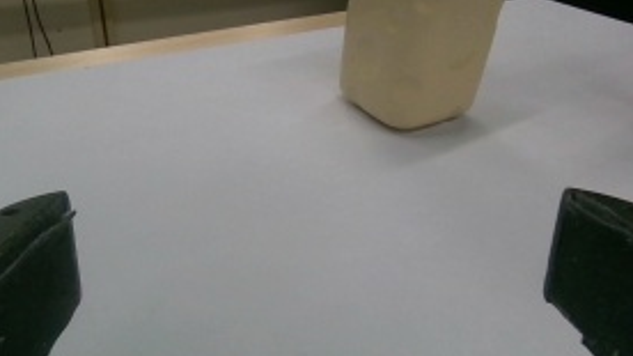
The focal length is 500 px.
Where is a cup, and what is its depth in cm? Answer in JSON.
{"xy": [420, 33], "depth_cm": 30.4}
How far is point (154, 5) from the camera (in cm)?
155.4
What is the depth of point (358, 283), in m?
0.232
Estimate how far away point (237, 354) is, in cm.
19.8
